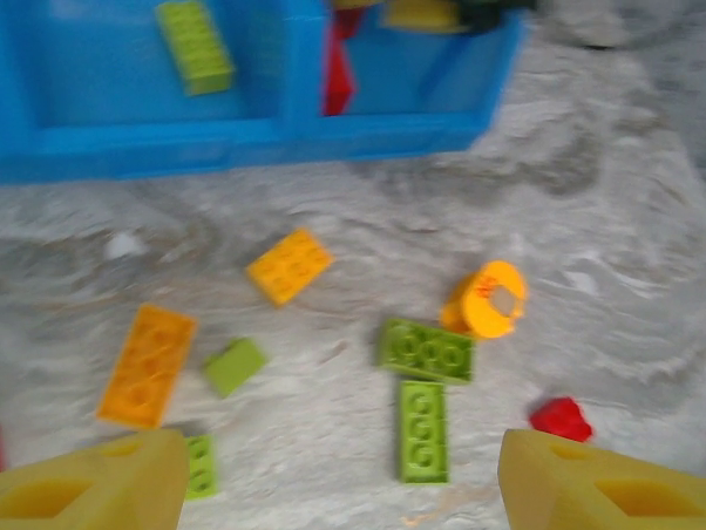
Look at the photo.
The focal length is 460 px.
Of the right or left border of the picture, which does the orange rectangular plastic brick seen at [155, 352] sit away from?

Right

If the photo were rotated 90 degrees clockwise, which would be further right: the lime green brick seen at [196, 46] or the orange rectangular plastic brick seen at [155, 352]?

The lime green brick

